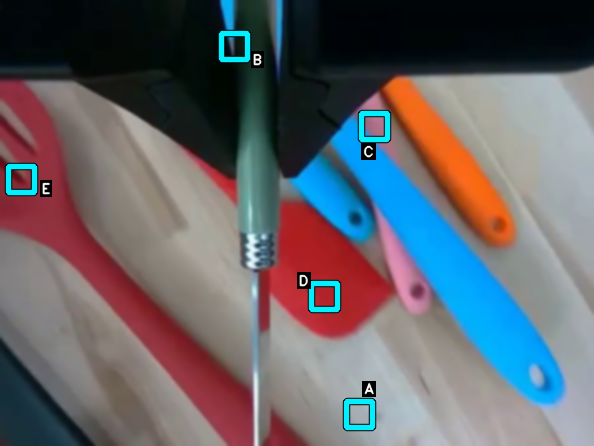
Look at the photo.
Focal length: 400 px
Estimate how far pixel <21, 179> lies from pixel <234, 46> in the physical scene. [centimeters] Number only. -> 12.2
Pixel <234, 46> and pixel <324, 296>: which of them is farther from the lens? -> pixel <324, 296>
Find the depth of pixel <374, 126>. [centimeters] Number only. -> 16.9
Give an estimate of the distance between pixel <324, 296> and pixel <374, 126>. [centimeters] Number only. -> 7.4
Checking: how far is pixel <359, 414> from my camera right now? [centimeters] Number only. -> 17.2
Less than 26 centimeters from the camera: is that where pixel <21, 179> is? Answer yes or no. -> yes
